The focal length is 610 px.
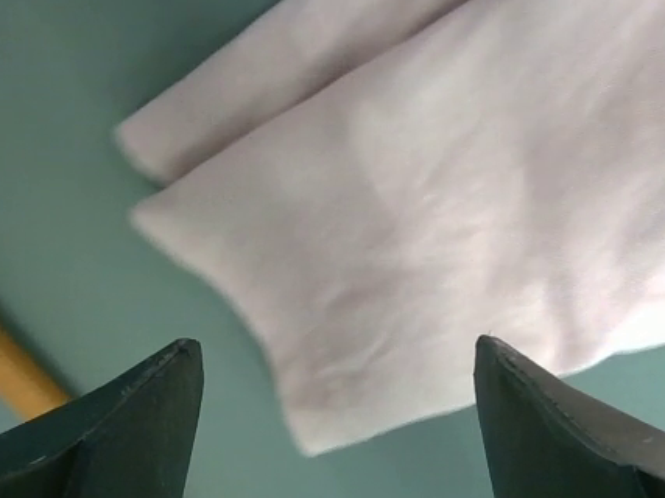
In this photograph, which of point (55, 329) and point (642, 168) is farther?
point (55, 329)

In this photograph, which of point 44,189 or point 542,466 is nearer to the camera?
point 542,466

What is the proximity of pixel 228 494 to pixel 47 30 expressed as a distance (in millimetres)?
217

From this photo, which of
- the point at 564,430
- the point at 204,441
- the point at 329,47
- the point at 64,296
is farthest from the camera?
the point at 204,441

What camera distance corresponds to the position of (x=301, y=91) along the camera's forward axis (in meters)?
0.18

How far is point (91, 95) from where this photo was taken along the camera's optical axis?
197 millimetres

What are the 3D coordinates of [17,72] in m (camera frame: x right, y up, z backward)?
(-0.102, 0.057, -0.197)

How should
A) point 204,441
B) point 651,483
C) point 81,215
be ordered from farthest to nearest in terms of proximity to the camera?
point 204,441
point 81,215
point 651,483

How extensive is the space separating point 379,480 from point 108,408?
196 mm

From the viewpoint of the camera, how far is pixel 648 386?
0.21 m

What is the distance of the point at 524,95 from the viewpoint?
17.2cm

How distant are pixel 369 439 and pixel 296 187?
0.388 ft

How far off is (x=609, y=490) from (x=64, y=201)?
0.20 meters

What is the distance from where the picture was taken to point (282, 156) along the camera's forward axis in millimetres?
195

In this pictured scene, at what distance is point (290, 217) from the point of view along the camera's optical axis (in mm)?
206

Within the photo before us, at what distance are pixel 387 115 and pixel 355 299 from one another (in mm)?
69

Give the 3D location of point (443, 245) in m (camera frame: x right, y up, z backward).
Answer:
(0.036, 0.001, -0.201)

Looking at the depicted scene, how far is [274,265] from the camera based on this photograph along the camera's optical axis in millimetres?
217

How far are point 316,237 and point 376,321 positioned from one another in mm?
40

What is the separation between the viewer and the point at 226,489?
290 millimetres

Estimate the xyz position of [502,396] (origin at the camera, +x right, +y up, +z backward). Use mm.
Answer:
(34, -29, -120)

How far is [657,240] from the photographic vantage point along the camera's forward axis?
0.19m

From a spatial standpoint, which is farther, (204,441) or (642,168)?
(204,441)
